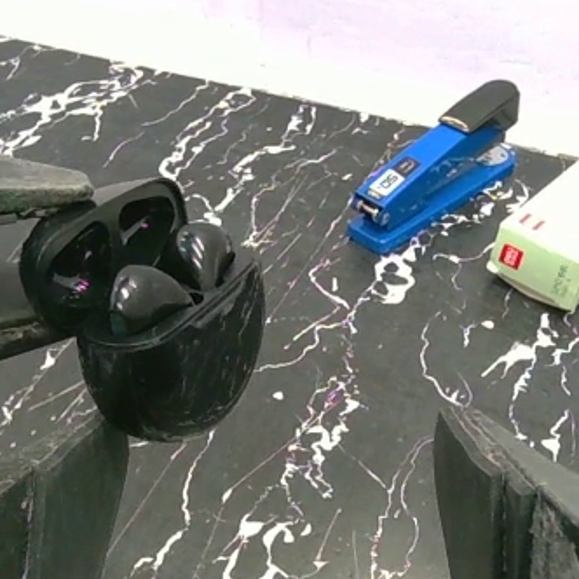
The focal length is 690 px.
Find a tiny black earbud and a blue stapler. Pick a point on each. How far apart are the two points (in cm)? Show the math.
Tiny black earbud: at (147, 295), depth ≈ 12.4 cm
Blue stapler: at (461, 156), depth ≈ 44.1 cm
Difference in the image plane ≈ 16.6 cm
Depth difference = 44.1 - 12.4 = 31.7 cm
Distance = √(difference in the image plane² + depth difference²) = √(16.6² + 31.7²) = 35.8 cm
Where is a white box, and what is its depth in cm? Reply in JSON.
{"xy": [569, 234], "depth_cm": 37.9}
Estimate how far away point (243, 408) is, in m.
0.339
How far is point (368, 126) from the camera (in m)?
0.532
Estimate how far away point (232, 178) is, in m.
0.479
